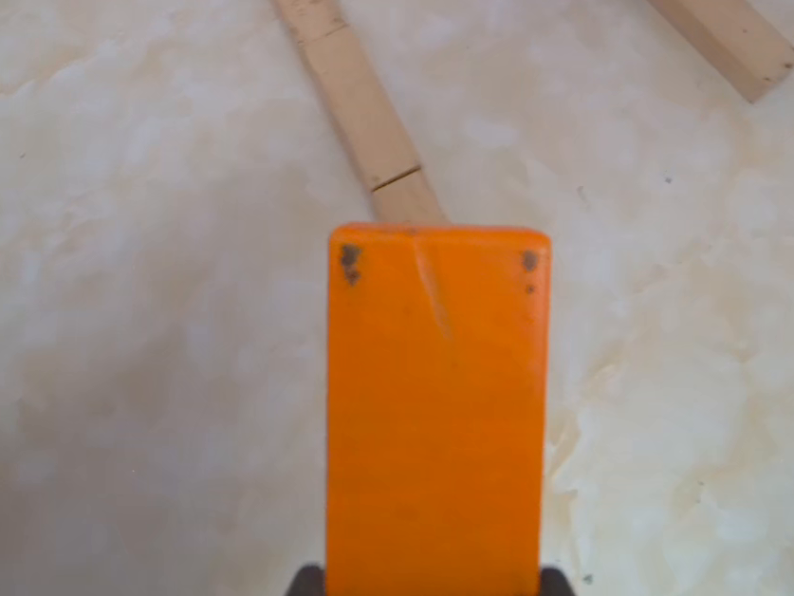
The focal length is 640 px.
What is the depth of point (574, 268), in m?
0.271
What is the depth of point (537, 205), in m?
0.280
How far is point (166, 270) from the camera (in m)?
0.276
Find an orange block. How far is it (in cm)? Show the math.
Position in the image: (441, 296)
Edges: (327, 518), (539, 522)
Apparent span = √((539 − 327)² + (522 − 518)²) = 212 px
Real span ≈ 2.7 cm
Depth = focal length × real span ÷ apparent span = 640 × 2.7 ÷ 212 = 8.2 cm
